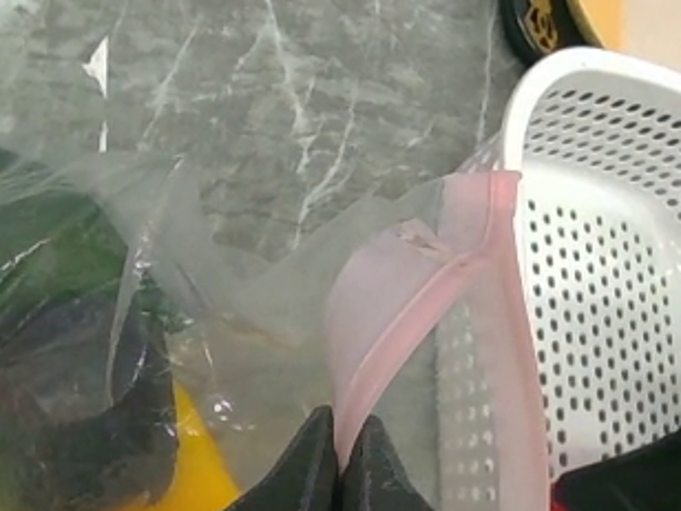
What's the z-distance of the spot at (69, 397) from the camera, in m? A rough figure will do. That's 0.24 m.
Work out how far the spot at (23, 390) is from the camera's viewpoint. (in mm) Looks like 235 mm.
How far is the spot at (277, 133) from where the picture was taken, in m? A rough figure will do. Maybe 0.40 m.
